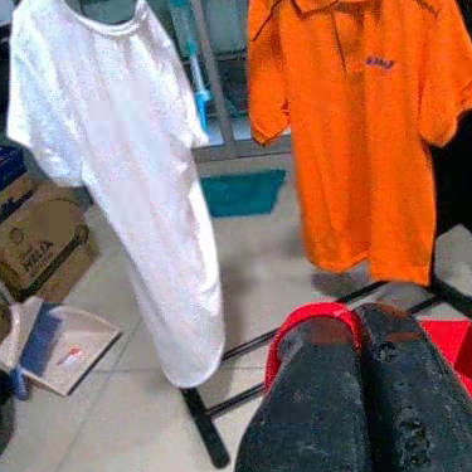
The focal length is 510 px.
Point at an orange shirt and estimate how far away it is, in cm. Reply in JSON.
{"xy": [366, 118], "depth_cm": 90.7}
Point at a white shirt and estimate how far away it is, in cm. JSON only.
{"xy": [129, 157], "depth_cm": 76.1}
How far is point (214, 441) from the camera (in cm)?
95.8
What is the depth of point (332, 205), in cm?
104.7
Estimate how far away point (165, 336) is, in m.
0.883
